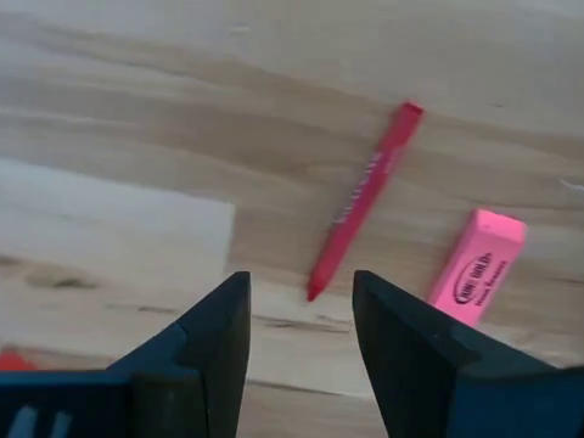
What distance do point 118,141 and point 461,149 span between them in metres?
0.132

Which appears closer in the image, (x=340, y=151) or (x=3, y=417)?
(x=3, y=417)

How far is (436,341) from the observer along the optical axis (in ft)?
0.226

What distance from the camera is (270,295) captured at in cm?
17.5

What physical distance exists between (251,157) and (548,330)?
157 mm

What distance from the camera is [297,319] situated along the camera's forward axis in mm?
181

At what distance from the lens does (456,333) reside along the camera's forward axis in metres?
0.072

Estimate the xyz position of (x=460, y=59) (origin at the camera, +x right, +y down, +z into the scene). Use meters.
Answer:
(0.059, -0.056, 0.141)

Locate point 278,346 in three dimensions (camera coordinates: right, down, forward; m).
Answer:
(-0.007, 0.060, 0.186)

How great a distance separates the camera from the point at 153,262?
0.168 metres

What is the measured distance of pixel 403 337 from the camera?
77mm

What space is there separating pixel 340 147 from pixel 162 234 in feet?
0.266

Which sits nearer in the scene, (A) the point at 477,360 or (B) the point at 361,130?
(A) the point at 477,360

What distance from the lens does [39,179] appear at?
152 mm

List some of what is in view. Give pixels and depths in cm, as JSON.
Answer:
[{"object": "pink eraser", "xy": [477, 258], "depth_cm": 16.7}, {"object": "red crayon", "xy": [364, 200], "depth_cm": 15.9}]

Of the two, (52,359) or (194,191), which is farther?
(52,359)

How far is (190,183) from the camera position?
6.11 inches

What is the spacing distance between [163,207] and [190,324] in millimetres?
96
